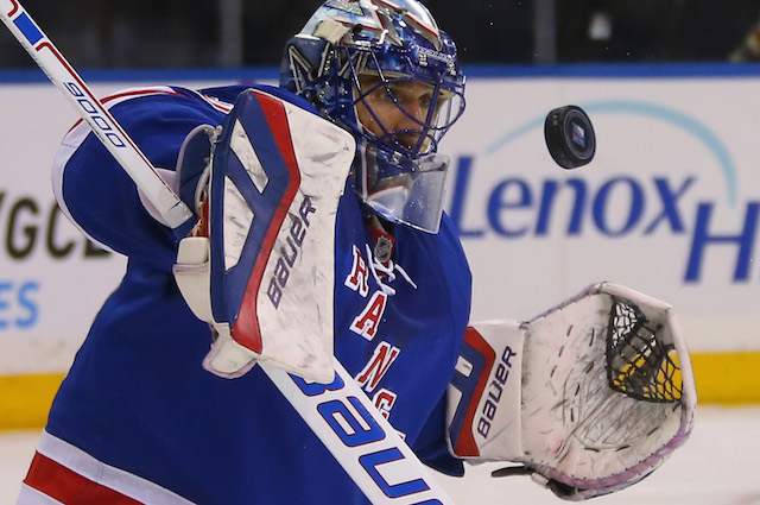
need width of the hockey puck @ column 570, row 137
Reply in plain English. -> Something like 0.07 m.
